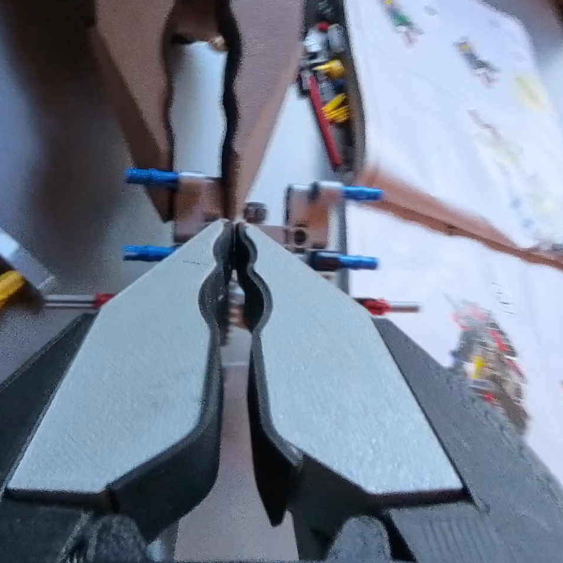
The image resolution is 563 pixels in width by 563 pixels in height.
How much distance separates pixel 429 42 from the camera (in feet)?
1.188

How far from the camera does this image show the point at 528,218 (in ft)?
1.036

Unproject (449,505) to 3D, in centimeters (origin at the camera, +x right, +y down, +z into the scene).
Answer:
(2.2, 2.9, 6.7)

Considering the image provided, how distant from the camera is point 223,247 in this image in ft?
0.399

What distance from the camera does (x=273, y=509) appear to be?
0.258ft

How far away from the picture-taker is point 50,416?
0.235 feet

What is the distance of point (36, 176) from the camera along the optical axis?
0.186 meters

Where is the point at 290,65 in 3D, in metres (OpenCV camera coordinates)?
(0.002, -0.071, 0.157)

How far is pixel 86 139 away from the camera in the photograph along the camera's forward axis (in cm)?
20.4

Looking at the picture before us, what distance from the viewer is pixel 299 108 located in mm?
278

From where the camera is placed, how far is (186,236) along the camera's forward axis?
156 mm
